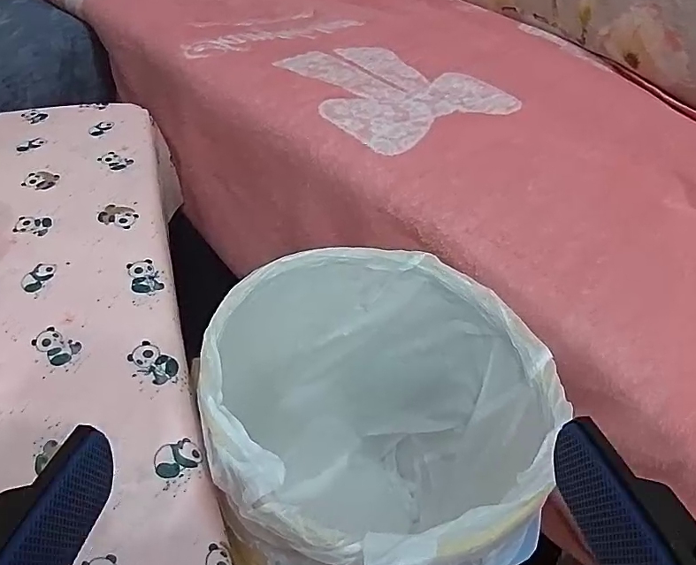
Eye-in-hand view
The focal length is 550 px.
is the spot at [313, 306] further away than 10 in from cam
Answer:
Yes.
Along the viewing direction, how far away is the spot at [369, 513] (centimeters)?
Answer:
47.7 cm.
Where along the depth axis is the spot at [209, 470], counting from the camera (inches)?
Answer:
11.7 in.
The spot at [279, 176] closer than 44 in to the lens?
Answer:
Yes.
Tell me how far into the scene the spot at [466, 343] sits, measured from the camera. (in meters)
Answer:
0.450 m.
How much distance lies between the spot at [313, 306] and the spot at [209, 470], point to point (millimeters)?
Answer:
189 mm.
